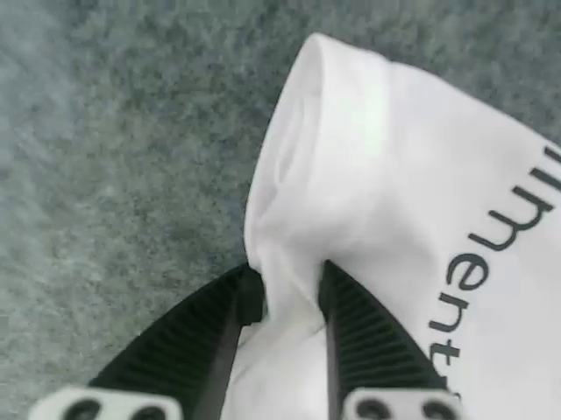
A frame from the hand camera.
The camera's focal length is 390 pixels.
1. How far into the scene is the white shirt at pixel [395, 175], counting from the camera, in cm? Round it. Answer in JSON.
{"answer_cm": 10}
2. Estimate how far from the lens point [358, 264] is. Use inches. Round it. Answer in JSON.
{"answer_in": 4}
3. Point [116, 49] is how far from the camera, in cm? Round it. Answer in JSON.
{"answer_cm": 9}
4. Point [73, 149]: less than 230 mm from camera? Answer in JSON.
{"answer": true}
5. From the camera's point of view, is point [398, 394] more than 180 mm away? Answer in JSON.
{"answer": false}
